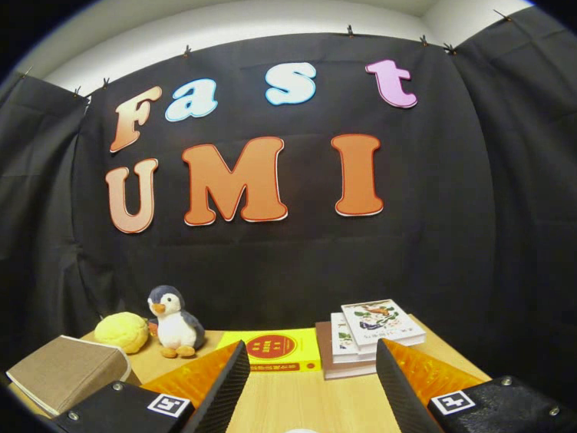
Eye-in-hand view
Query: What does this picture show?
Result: A two-fingered gripper reaches over a wooden table holding books and soft toys, in front of a black curtain with colorful letters on it.
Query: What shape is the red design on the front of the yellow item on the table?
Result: Roughly round or oval
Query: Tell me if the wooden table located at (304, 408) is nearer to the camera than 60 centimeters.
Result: yes
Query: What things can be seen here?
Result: Penguin plush, yellow plush, books, table, gripper, black curtain, letters
